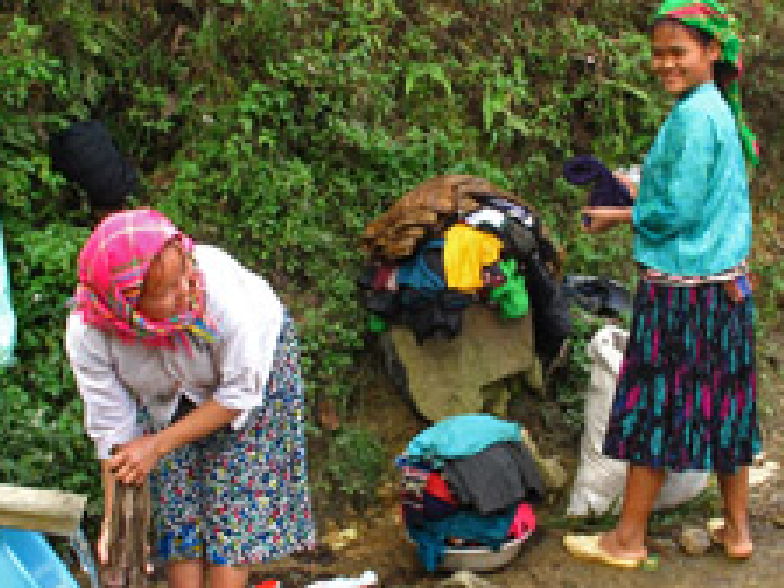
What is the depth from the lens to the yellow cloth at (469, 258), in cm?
489.1
